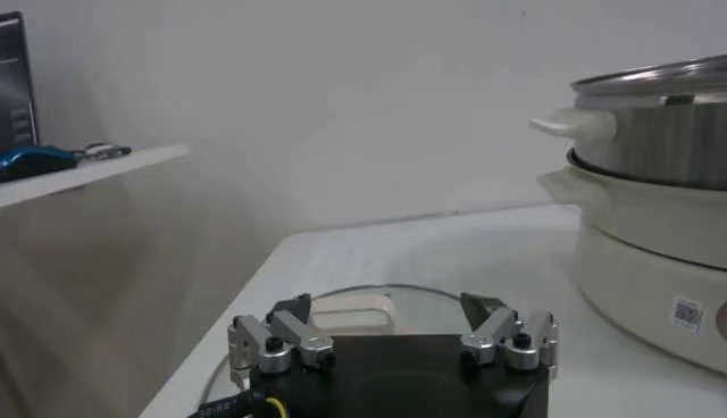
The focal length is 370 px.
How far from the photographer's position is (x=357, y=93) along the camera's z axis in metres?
0.66

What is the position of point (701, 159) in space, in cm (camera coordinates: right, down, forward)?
(21.5, -3.4, 23.7)

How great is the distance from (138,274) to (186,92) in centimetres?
41.7

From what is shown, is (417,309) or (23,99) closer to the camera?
(417,309)

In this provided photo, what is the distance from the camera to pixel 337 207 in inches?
28.52

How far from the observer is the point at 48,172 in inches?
16.48

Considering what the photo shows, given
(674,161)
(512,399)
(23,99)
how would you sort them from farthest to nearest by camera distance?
(23,99)
(674,161)
(512,399)

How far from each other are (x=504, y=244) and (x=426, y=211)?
0.19 meters

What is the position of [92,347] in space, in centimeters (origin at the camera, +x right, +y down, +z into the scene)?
(-66.3, 32.4, 89.1)

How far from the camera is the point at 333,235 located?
0.69 metres

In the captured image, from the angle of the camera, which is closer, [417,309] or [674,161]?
[674,161]

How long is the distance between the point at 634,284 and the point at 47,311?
1140 mm

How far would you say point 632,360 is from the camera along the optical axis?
1.000 ft

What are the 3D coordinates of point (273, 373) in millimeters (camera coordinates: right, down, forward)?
(-39, 66, 154)

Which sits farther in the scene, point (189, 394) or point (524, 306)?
point (524, 306)

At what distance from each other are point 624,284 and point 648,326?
36 millimetres

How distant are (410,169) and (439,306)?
12.87 inches

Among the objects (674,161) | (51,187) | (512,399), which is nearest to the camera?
(512,399)

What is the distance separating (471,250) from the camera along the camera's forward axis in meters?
0.55

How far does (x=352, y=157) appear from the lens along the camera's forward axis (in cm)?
69.1

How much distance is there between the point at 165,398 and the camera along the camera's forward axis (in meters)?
0.35

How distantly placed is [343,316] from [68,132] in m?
0.74

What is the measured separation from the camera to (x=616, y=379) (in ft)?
0.95
